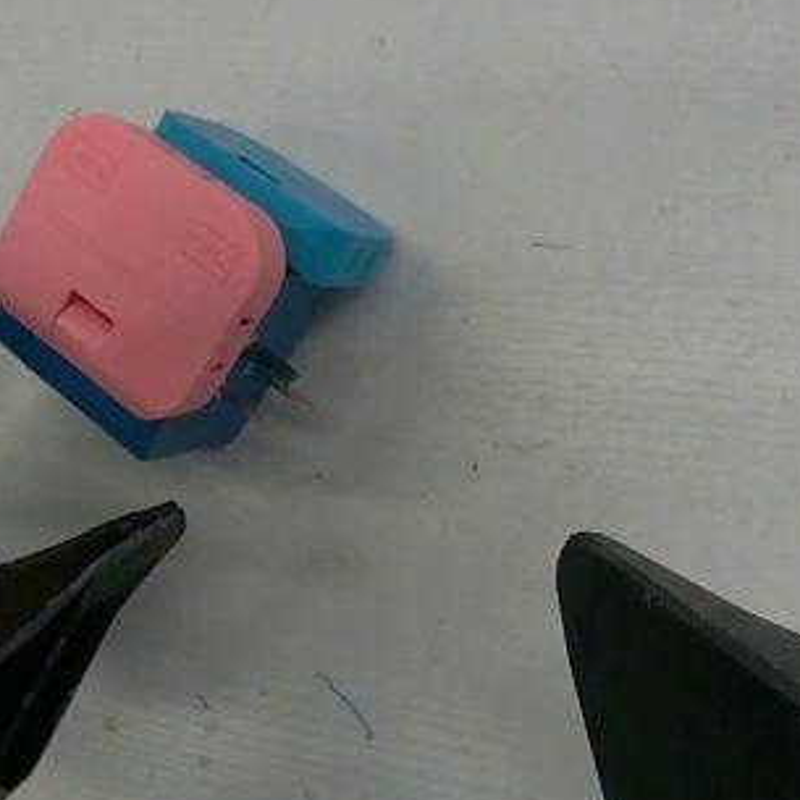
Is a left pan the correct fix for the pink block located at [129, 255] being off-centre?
yes
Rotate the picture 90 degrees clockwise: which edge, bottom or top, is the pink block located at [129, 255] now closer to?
top
